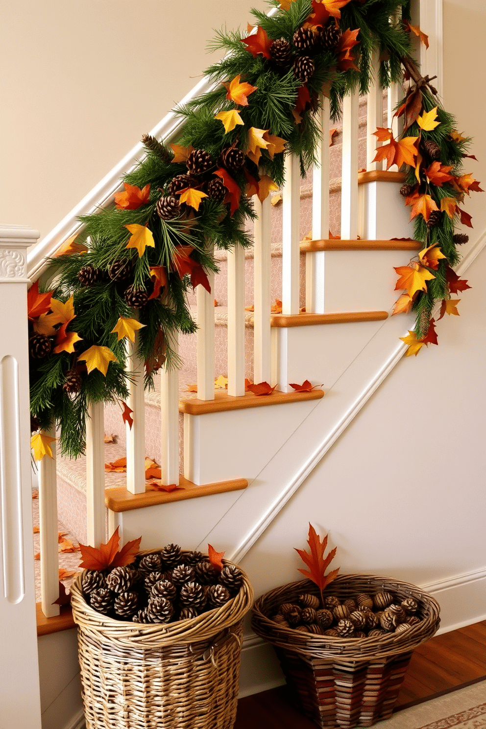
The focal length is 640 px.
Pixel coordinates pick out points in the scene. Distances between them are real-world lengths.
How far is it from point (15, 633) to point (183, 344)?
117 centimetres

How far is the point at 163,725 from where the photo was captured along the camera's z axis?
128 cm

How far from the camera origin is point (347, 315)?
1.76 metres

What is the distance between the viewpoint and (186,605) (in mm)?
1284

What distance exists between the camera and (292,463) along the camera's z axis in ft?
5.65

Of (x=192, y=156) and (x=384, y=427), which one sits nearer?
(x=192, y=156)

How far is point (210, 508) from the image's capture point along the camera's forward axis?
1599 mm

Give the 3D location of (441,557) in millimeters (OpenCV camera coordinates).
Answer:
(629, 612, 2039)

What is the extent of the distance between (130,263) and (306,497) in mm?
809

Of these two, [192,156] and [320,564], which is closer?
[192,156]

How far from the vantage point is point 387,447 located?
1.89m

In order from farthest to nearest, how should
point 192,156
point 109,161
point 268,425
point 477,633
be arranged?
point 109,161, point 477,633, point 268,425, point 192,156

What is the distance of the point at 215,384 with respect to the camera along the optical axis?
1.98 metres

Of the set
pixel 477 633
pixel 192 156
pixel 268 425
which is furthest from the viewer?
pixel 477 633

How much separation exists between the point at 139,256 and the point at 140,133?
71.3 inches

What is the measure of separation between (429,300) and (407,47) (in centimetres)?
69

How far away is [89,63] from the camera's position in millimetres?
2820

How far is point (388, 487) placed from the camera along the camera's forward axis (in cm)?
190

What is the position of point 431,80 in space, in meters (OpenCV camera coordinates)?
(0.52, -0.78, 1.76)

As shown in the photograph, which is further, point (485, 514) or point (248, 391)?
point (485, 514)

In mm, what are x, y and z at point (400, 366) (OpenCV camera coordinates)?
(462, 5, 1896)

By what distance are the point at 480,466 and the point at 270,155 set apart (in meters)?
1.23

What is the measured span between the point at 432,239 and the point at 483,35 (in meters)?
0.67
